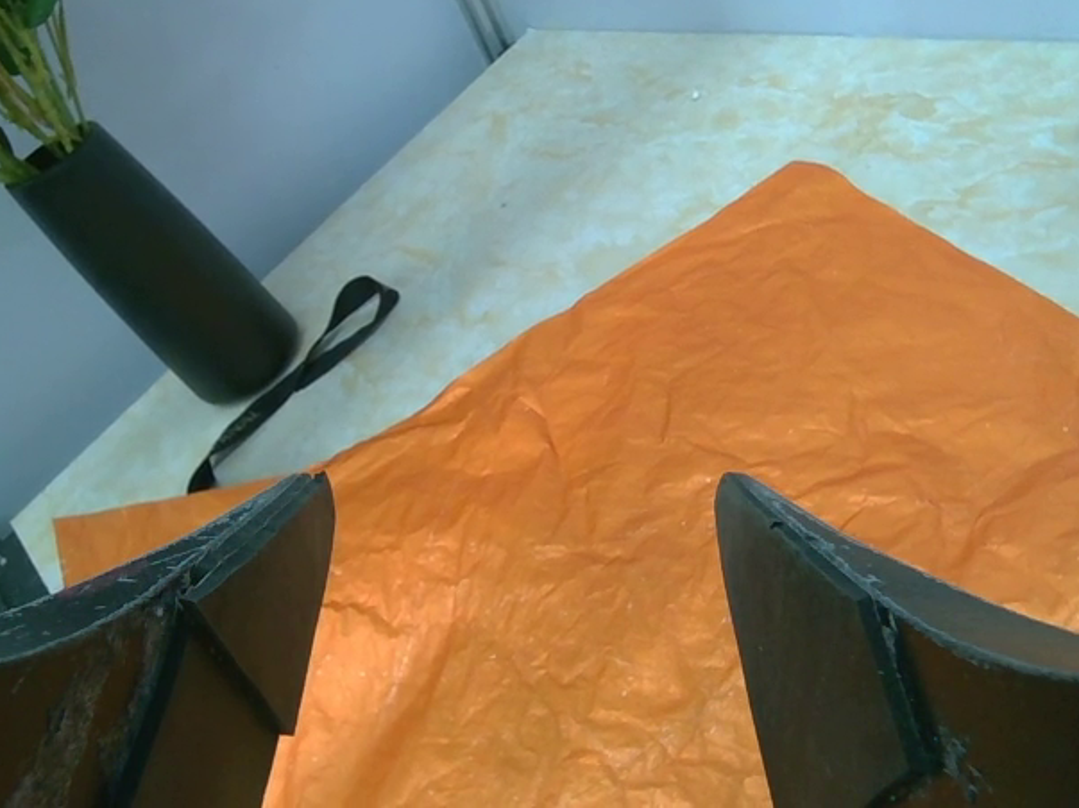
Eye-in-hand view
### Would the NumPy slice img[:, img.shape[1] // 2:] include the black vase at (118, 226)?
No.

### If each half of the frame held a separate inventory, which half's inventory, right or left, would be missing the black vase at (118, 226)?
Right.

